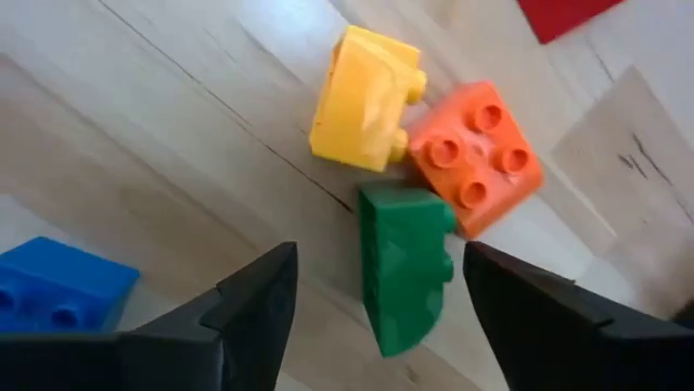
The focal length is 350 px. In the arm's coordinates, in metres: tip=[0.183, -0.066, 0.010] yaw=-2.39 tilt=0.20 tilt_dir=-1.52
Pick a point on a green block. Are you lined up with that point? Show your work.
Green block: pixel (403, 266)
Going straight down, the gripper lands at: (387, 257)
Error right in the image ≈ 0.002 m
Error up in the image ≈ 0.001 m
Image right, in the arm's axes = (cos(yaw), sin(yaw)) = (cos(-2.39), sin(-2.39)) = (-0.731, -0.683)
Image up, in the arm's axes = (-sin(yaw), cos(yaw)) = (0.683, -0.731)
Move = error right × image right + error up × image up = 0.002 × (-0.731, -0.683) + 0.001 × (0.683, -0.731) = (-0.001, -0.002) m
Target = tip + move = (0.183, -0.066) + (-0.001, -0.002) = (0.182, -0.068) m
Distance to move = √((-0.001)² + (-0.002)²) = 0.002 m
Lined up (within 0.02 m)? 0.002 < 0.02, so yes
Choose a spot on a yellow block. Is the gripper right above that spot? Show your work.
Yellow block: pixel (363, 99)
Going straight down, the gripper lands at: (387, 257)
Error right in the image ≈ -0.010 m
Error up in the image ≈ 0.046 m
Image right, in the arm's axes = (cos(yaw), sin(yaw)) = (cos(-2.39), sin(-2.39)) = (-0.731, -0.683)
Image up, in the arm's axes = (-sin(yaw), cos(yaw)) = (0.683, -0.731)
Move = error right × image right + error up × image up = -0.010 × (-0.731, -0.683) + 0.046 × (0.683, -0.731) = (0.039, -0.027) m
Target = tip + move = (0.183, -0.066) + (0.039, -0.027) = (0.222, -0.093) m
Distance to move = √(0.039² + (-0.027)²) = 0.047 m
Lined up (within 0.02 m)? 0.047 ≥ 0.02, so no
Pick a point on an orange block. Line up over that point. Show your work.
Orange block: pixel (476, 153)
Going straight down, the gripper lands at: (387, 257)
Error right in the image ≈ 0.027 m
Error up in the image ≈ 0.031 m
Image right, in the arm's axes = (cos(yaw), sin(yaw)) = (cos(-2.39), sin(-2.39)) = (-0.731, -0.683)
Image up, in the arm's axes = (-sin(yaw), cos(yaw)) = (0.683, -0.731)
Move = error right × image right + error up × image up = 0.027 × (-0.731, -0.683) + 0.031 × (0.683, -0.731) = (0.001, -0.041) m
Target = tip + move = (0.183, -0.066) + (0.001, -0.041) = (0.184, -0.107) m
Distance to move = √(0.001² + (-0.041)²) = 0.041 m
Lined up before the move (within 0.02 m)? 0.041 ≥ 0.02, so no
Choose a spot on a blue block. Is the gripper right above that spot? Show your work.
Blue block: pixel (60, 287)
Going straight down, the gripper lands at: (387, 257)
Error right in the image ≈ -0.093 m
Error up in the image ≈ -0.004 m
Image right, in the arm's axes = (cos(yaw), sin(yaw)) = (cos(-2.39), sin(-2.39)) = (-0.731, -0.683)
Image up, in the arm's axes = (-sin(yaw), cos(yaw)) = (0.683, -0.731)
Move = error right × image right + error up × image up = -0.093 × (-0.731, -0.683) + (-0.004) × (0.683, -0.731) = (0.065, 0.066) m
Target = tip + move = (0.183, -0.066) + (0.065, 0.066) = (0.248, 0.000) m
Distance to move = √(0.065² + 0.066²) = 0.093 m
Lined up (within 0.02 m)? 0.093 ≥ 0.02, so no
